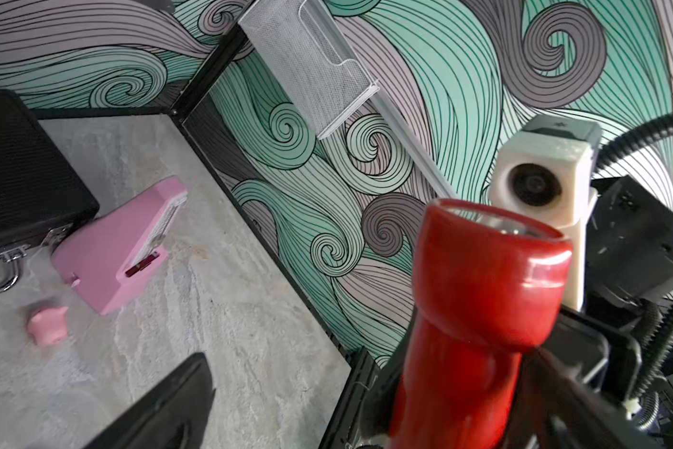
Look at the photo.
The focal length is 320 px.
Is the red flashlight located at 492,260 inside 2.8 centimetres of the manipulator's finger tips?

nope

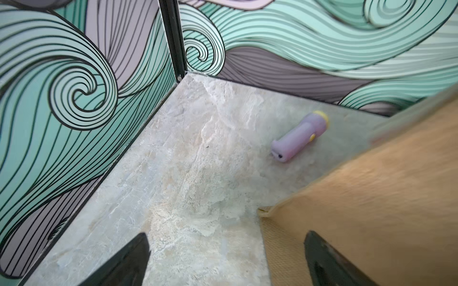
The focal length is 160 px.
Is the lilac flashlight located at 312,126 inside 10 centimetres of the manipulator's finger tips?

nope

